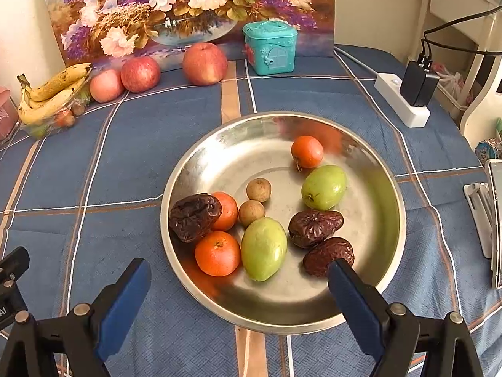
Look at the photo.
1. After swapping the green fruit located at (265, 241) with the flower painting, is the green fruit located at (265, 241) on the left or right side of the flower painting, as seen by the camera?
Left.
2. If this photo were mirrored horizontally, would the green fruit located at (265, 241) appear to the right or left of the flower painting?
Left.
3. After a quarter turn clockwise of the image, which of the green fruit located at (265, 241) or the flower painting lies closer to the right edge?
The flower painting.
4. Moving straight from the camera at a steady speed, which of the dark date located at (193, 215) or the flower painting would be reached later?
The flower painting.
